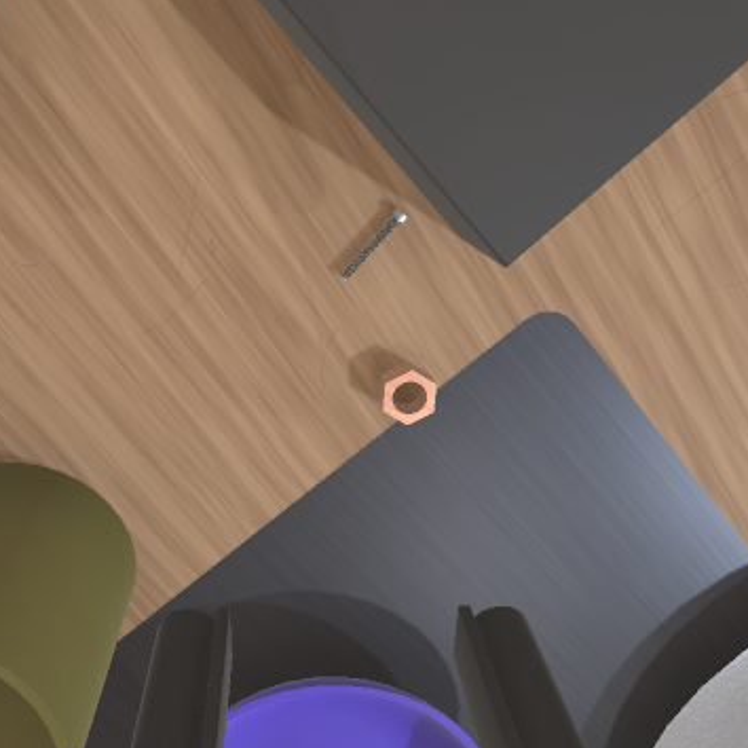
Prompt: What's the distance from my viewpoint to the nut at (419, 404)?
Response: 226 millimetres or so.

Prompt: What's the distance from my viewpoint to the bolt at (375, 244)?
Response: 210 millimetres or so.

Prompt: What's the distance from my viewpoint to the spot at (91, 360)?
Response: 224 millimetres or so.

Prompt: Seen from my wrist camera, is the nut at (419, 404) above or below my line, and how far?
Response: Nudge it 8 millimetres up.

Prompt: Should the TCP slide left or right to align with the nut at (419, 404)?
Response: Right, that's it.

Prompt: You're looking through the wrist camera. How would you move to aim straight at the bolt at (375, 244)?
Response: 16 millimetres right and 58 millimetres up, roughly.

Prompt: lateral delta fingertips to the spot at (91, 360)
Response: Something like 72 millimetres left.

